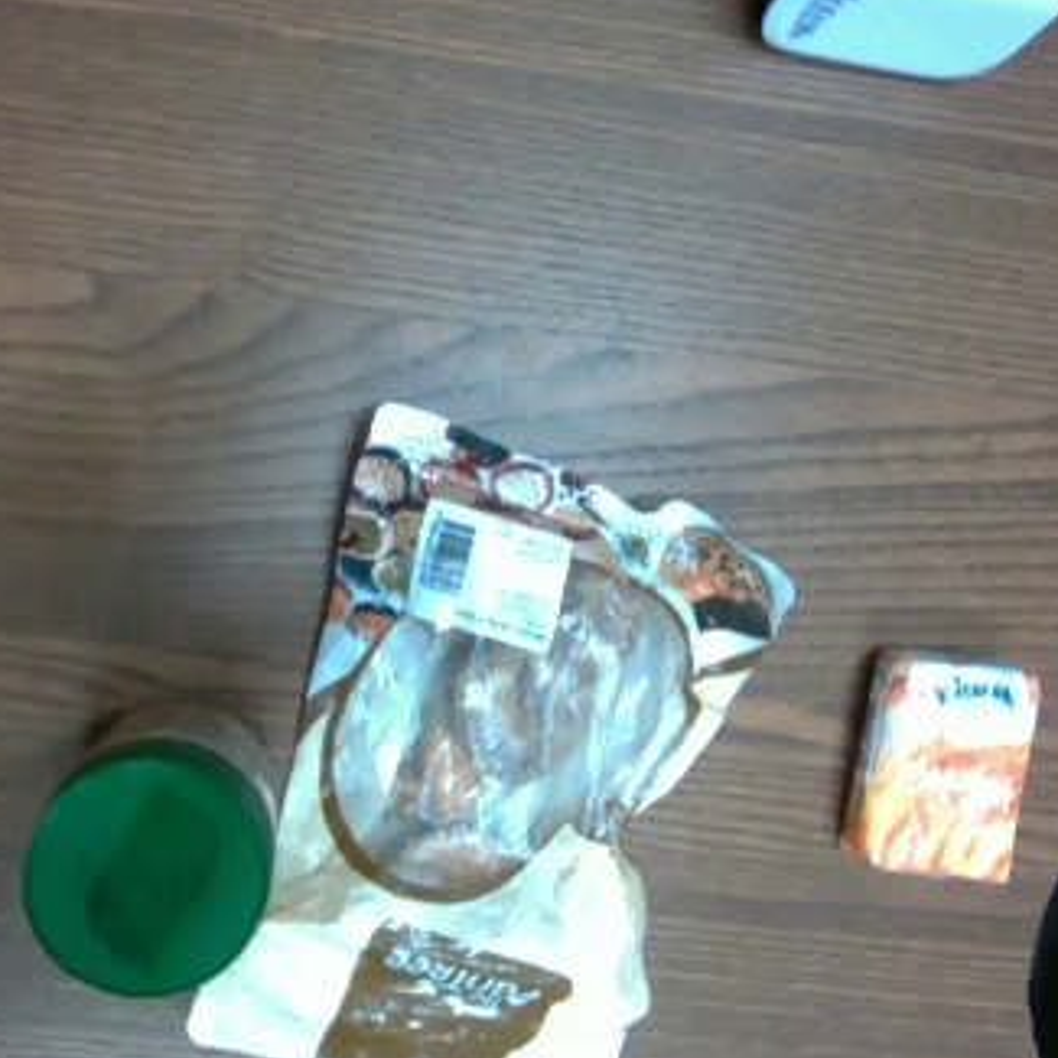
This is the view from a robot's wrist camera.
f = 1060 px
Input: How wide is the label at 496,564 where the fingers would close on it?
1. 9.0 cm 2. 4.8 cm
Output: 2. 4.8 cm
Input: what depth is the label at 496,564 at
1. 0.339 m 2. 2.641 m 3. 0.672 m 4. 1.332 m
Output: 1. 0.339 m
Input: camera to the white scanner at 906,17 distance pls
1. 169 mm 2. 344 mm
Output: 2. 344 mm
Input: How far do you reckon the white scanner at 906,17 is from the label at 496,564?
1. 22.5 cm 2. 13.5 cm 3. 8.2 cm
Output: 1. 22.5 cm
